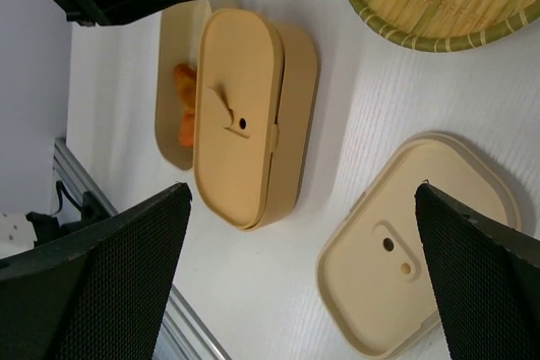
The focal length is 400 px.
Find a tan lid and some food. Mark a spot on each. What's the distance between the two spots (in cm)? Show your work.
Tan lid: at (374, 285), depth ≈ 30.8 cm
Food: at (184, 74), depth ≈ 44.3 cm
Gap in the image plane ≈ 26.4 cm
Depth gap = 44.3 - 30.8 = 13.5 cm
Total distance = sqrt(gap in the image plane^2 + depth gap^2) = sqrt(26.4^2 + 13.5^2) = 29.7 cm
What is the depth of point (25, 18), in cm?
74.0
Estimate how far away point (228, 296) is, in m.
0.462
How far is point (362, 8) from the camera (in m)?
0.279
